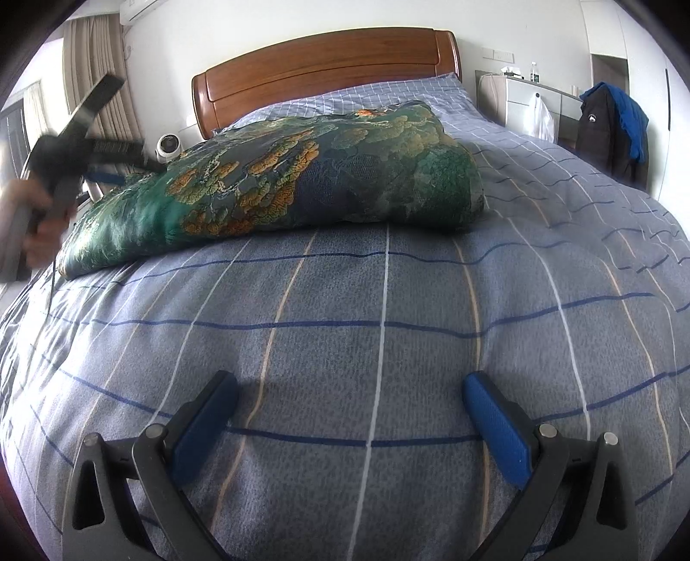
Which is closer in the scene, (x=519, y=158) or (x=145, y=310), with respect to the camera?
(x=145, y=310)

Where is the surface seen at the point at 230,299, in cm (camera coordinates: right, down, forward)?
(-6.2, 0.2, 13.2)

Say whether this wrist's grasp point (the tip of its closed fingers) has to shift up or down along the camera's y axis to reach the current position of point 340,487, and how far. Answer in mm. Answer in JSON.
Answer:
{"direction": "down", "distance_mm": 24}

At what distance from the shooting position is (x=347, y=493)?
0.219ft

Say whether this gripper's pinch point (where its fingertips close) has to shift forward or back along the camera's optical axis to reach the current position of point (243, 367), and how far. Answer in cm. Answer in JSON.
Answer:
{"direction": "back", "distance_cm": 2.4}

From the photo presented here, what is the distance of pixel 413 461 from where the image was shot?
0.073 metres

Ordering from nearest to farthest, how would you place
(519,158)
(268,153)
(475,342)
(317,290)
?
(475,342) → (317,290) → (268,153) → (519,158)

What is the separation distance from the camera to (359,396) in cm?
9.1

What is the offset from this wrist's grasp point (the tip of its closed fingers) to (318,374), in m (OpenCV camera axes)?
(-0.012, -0.006, -0.030)

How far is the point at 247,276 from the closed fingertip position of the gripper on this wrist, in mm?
76

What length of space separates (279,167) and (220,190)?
44 mm

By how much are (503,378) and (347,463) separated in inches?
2.68

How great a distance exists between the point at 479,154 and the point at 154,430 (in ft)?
1.340

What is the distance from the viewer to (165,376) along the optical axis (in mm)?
103

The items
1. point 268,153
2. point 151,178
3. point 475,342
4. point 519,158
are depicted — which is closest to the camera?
point 475,342

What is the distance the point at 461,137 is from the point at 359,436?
1.566ft

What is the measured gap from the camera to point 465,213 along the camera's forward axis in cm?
14.8

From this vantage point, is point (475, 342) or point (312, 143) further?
point (312, 143)

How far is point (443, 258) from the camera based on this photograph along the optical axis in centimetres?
14.3

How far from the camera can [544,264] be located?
0.115 meters

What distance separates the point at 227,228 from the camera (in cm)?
16.4

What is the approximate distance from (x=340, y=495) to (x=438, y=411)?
45 mm

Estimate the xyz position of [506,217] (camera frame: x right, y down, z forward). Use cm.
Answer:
(11.9, -5.9, 16.6)

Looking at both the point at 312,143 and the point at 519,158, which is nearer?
the point at 312,143

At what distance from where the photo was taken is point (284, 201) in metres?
0.150

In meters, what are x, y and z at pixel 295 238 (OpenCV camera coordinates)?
(-0.033, -0.037, 0.163)

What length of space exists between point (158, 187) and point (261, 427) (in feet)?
0.673
